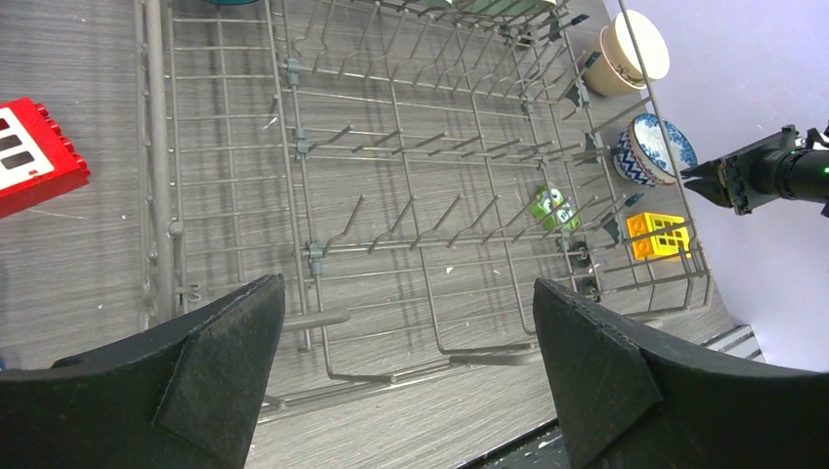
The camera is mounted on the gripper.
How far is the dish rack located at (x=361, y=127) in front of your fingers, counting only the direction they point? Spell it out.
thirty-one centimetres

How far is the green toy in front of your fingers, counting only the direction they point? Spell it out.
thirty centimetres

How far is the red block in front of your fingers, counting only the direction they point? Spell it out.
fifteen centimetres

